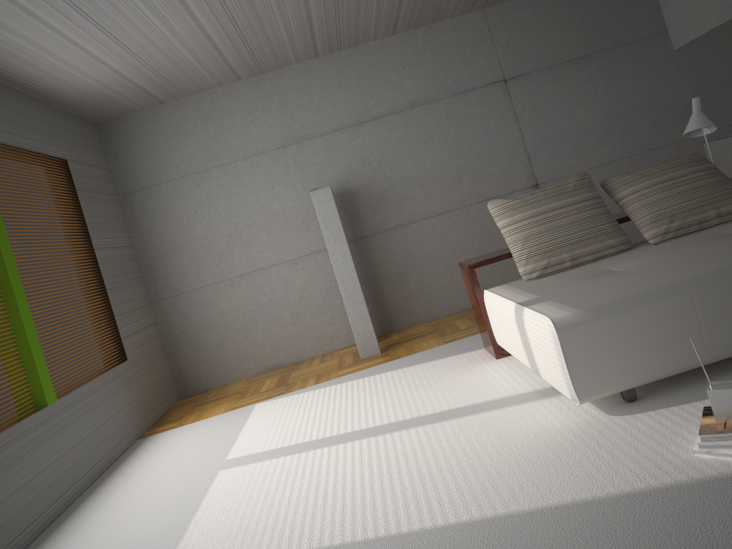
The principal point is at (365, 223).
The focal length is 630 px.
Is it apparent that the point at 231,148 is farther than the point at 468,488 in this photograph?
Yes

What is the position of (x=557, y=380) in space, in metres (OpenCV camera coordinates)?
(0.95, 0.78, 3.14)

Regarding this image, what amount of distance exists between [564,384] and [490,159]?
427 centimetres

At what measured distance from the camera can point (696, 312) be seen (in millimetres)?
3009

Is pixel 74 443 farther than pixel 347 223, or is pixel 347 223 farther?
pixel 347 223

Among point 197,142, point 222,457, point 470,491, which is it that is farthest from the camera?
point 197,142

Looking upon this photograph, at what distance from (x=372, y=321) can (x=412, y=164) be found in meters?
1.79

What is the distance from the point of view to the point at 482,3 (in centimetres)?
685

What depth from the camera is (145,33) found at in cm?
494

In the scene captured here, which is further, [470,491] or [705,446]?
[470,491]

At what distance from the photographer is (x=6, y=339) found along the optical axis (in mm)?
4294

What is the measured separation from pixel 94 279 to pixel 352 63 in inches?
138

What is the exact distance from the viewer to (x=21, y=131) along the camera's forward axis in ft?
16.8

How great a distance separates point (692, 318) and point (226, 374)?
5118 millimetres

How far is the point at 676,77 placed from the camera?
7071 millimetres

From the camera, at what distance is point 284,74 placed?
22.9 feet

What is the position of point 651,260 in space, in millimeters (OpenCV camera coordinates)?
(1684, 216, 3726)

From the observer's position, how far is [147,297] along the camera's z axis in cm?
684

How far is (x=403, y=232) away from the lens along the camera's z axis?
698 cm

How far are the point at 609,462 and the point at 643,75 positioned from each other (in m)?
5.63

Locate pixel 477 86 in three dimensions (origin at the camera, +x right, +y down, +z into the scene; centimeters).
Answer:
(124, -152, 702)

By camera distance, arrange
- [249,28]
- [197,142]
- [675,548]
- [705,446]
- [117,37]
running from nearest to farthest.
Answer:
[675,548] → [705,446] → [117,37] → [249,28] → [197,142]

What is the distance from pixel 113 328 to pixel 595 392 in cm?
488
